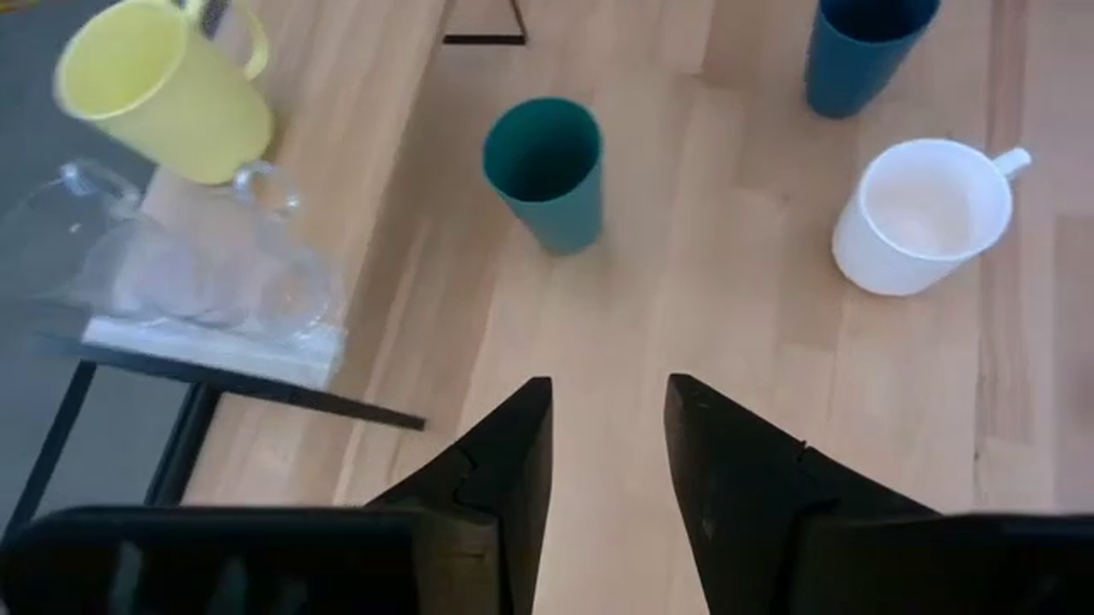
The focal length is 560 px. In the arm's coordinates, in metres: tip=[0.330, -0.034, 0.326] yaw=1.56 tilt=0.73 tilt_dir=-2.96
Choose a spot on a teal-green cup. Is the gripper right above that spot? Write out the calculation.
Teal-green cup: pixel (541, 151)
Going straight down, the gripper lands at: (640, 493)
Error right in the image ~ -0.062 m
Error up in the image ~ 0.253 m
Image right, in the arm's axes = (cos(yaw), sin(yaw)) = (cos(1.56), sin(1.56)) = (0.011, 1.000)
Image up, in the arm's axes = (-sin(yaw), cos(yaw)) = (-1.000, 0.011)
Move = error right * image right + error up * image up = -0.062 * (0.011, 1.000) + 0.253 * (-1.000, 0.011) = (-0.254, -0.059) m
Target = tip + move = (0.330, -0.034) + (-0.254, -0.059) = (0.076, -0.093) m
Distance to move = sqrt((-0.254)**2 + (-0.059)**2) = 0.261 m
Lined up (within 0.02 m)? 0.261 >= 0.02, so no
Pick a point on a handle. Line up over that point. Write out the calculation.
Handle: pixel (257, 31)
Going straight down, the gripper lands at: (640, 493)
Error right in the image ~ -0.265 m
Error up in the image ~ 0.326 m
Image right, in the arm's axes = (cos(yaw), sin(yaw)) = (cos(1.56), sin(1.56)) = (0.011, 1.000)
Image up, in the arm's axes = (-sin(yaw), cos(yaw)) = (-1.000, 0.011)
Move = error right * image right + error up * image up = -0.265 * (0.011, 1.000) + 0.326 * (-1.000, 0.011) = (-0.329, -0.261) m
Target = tip + move = (0.330, -0.034) + (-0.329, -0.261) = (0.001, -0.295) m
Distance to move = sqrt((-0.329)**2 + (-0.261)**2) = 0.420 m
Lined up before the move (within 0.02 m)? 0.420 >= 0.02, so no
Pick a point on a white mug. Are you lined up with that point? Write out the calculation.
White mug: pixel (925, 216)
Going straight down, the gripper lands at: (640, 493)
Error right in the image ~ 0.224 m
Error up in the image ~ 0.193 m
Image right, in the arm's axes = (cos(yaw), sin(yaw)) = (cos(1.56), sin(1.56)) = (0.011, 1.000)
Image up, in the arm's axes = (-sin(yaw), cos(yaw)) = (-1.000, 0.011)
Move = error right * image right + error up * image up = 0.224 * (0.011, 1.000) + 0.193 * (-1.000, 0.011) = (-0.191, 0.226) m
Target = tip + move = (0.330, -0.034) + (-0.191, 0.226) = (0.139, 0.192) m
Distance to move = sqrt((-0.191)**2 + 0.226**2) = 0.296 m
Lined up (within 0.02 m)? 0.296 >= 0.02, so no
